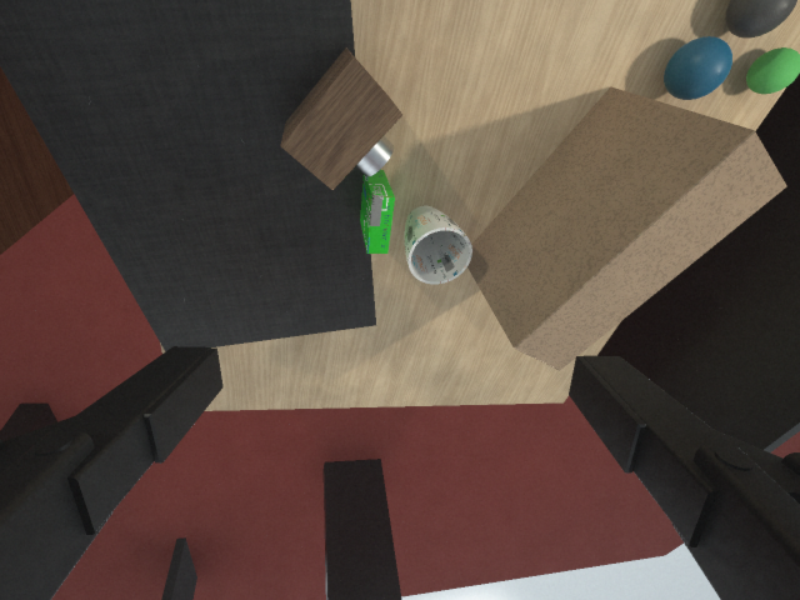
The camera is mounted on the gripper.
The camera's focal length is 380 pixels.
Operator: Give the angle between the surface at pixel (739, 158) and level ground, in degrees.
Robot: 0
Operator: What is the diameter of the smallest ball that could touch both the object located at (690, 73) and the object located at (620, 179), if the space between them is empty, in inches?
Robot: 1
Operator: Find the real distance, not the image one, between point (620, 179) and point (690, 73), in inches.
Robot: 4
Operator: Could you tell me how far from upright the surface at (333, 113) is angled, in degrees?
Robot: 90
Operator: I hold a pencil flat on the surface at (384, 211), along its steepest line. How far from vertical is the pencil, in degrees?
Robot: 90
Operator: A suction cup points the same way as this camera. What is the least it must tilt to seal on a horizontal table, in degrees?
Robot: 40
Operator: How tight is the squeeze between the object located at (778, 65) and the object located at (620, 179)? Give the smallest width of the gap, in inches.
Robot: 3
